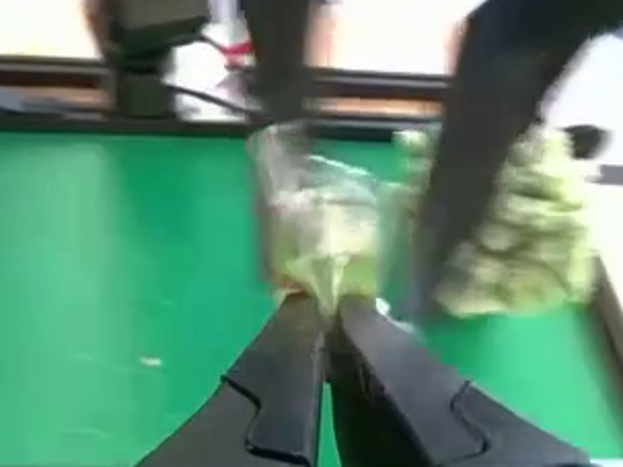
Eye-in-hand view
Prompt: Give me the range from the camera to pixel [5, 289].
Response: About 18.5 inches.

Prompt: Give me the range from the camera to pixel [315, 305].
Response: About 4.0 inches.

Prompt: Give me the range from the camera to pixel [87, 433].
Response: About 16.9 inches.

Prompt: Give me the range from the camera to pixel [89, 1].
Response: About 18.4 inches.

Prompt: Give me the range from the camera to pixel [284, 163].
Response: About 4.6 inches.

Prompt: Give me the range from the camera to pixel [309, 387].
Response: About 2.9 inches.

